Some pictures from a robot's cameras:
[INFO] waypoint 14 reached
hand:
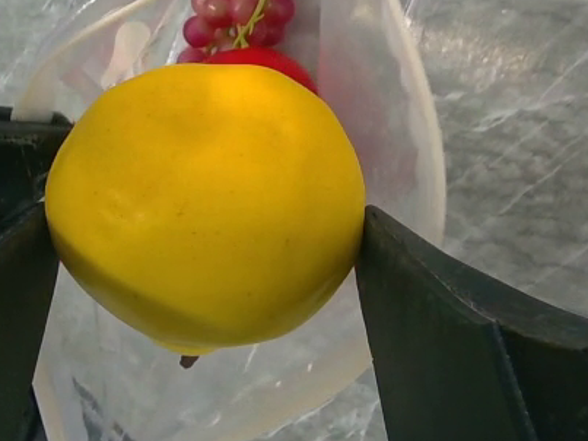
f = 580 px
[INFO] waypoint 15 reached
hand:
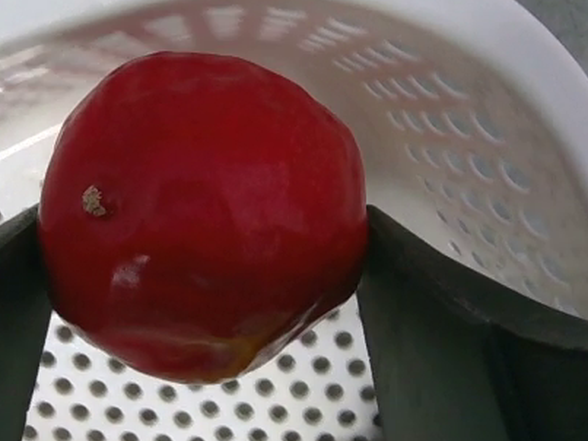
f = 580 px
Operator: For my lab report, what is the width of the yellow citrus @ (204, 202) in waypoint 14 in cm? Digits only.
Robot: 6.9
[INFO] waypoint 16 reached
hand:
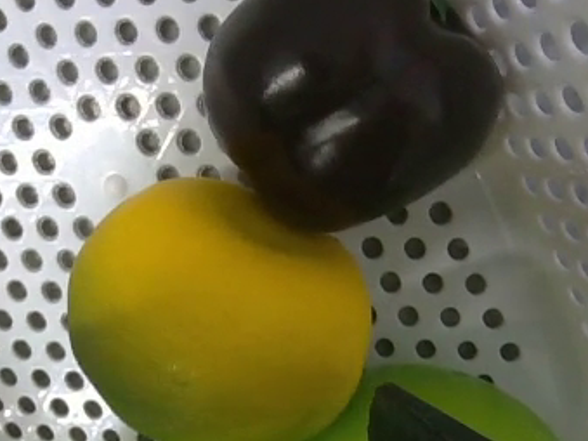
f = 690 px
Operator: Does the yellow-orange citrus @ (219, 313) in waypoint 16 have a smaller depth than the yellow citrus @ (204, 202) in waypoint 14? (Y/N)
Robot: N.
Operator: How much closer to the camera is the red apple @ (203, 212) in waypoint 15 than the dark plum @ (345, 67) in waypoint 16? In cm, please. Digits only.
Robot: 3.7
